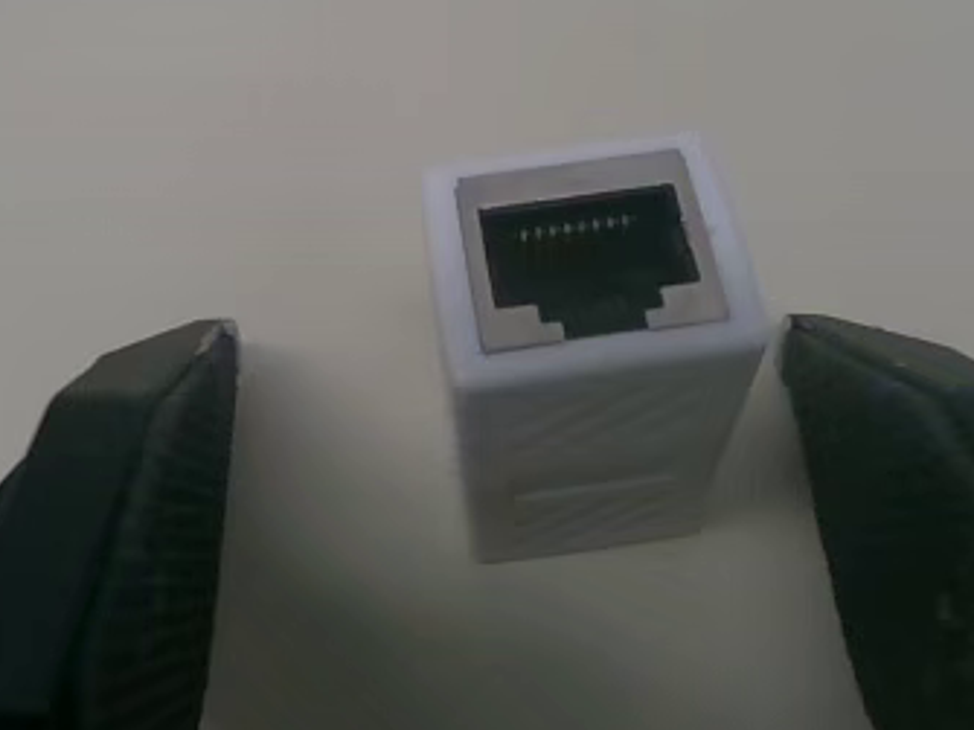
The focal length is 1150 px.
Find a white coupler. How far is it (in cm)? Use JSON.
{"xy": [597, 379], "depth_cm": 8.1}
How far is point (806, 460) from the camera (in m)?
0.102
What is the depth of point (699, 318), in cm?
7.9
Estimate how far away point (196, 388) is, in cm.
8.5
